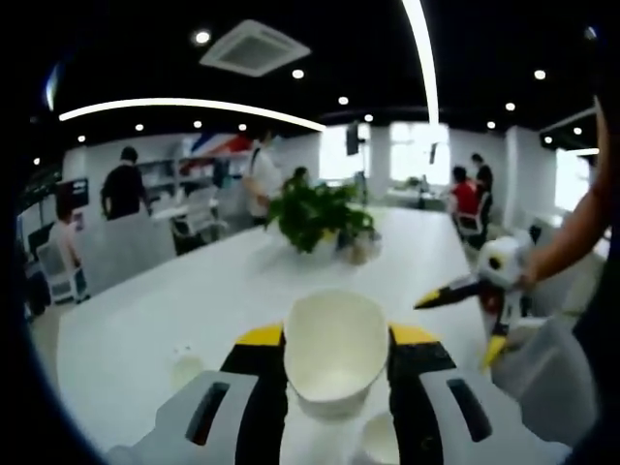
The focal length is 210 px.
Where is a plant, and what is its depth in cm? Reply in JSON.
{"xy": [311, 213], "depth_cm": 62.4}
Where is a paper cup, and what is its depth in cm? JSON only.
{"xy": [334, 328], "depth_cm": 10.8}
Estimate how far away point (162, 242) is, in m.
1.925
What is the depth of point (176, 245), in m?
2.118
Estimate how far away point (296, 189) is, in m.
0.706
